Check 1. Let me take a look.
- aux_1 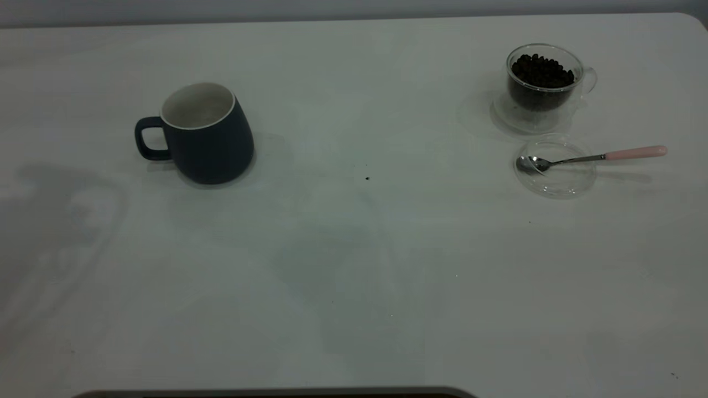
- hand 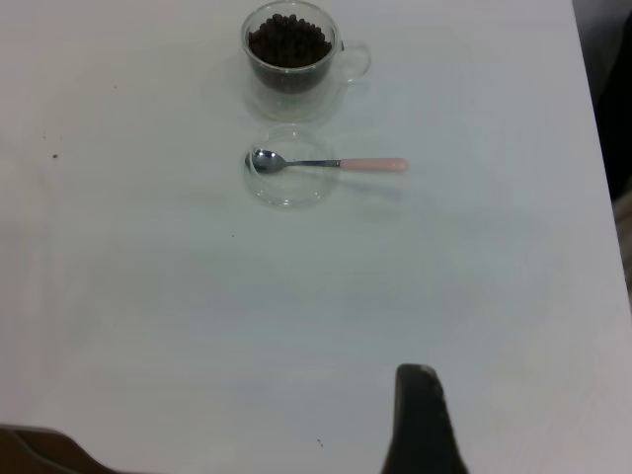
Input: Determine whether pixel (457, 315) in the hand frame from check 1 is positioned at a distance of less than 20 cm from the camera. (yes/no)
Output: no
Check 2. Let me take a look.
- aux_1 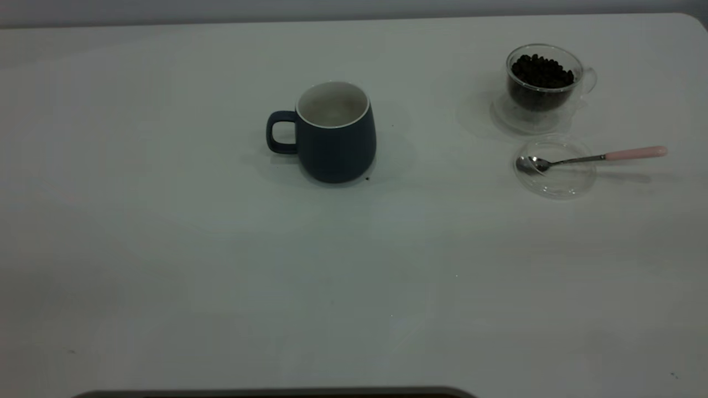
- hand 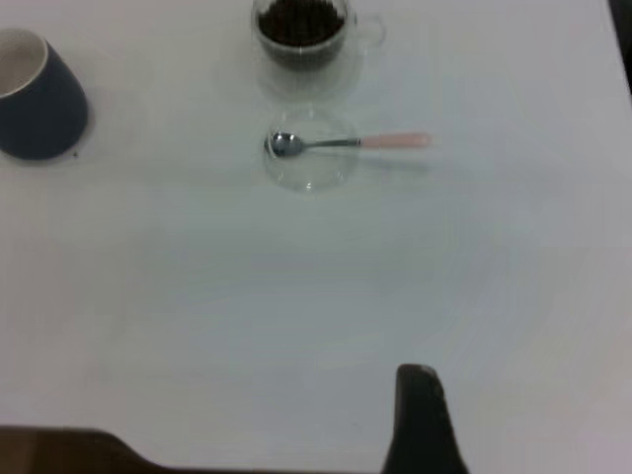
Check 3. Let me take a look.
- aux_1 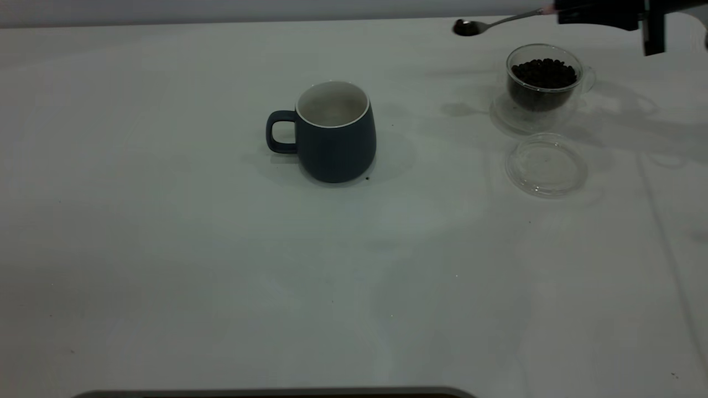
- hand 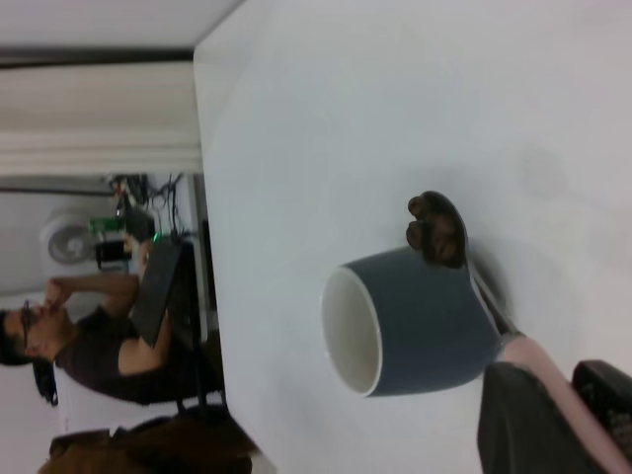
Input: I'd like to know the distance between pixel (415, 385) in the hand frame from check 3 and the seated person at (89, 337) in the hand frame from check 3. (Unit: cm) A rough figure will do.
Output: 188 cm
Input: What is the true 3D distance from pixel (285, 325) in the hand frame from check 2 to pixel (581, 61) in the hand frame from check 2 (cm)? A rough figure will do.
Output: 38 cm
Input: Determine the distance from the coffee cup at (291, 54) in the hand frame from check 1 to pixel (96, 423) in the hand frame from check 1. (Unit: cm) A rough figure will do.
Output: 34 cm
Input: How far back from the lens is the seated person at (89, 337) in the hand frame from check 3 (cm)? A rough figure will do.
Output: 202 cm
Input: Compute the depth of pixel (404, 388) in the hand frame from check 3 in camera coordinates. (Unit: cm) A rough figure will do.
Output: 34 cm
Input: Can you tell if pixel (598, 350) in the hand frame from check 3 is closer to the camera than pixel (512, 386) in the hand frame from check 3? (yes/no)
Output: no
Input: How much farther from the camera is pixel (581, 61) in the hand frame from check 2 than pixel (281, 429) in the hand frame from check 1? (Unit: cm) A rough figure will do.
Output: 13 cm
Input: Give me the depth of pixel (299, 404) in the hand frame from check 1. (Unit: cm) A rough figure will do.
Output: 45 cm
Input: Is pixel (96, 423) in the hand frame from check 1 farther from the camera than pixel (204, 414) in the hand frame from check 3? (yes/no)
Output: no
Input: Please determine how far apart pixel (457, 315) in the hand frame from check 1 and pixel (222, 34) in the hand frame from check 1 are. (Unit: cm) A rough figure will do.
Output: 38 cm
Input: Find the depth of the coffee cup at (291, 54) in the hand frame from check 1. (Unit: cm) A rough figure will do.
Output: 53 cm
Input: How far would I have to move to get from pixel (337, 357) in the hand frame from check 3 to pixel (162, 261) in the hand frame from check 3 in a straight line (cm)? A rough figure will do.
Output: 114 cm
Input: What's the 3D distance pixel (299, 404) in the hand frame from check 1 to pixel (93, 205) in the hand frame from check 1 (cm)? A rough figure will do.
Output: 25 cm
